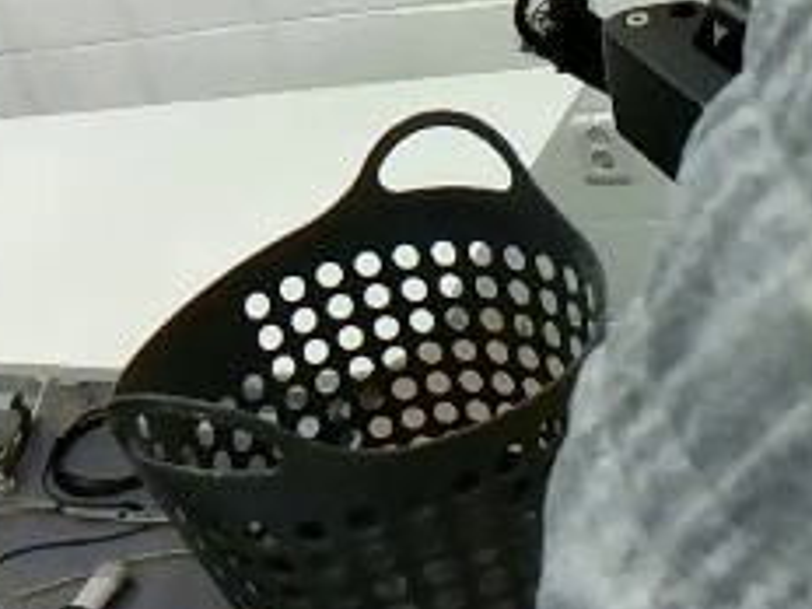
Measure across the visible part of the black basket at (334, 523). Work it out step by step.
Actual size ≈ 22.3 cm
Opposite edges: (233, 604), (605, 307)
Size in pixels = √((605 − 233)² + (604 − 307)²) = 476 px
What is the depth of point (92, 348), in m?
1.03
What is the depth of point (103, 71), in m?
2.18
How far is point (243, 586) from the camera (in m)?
0.54
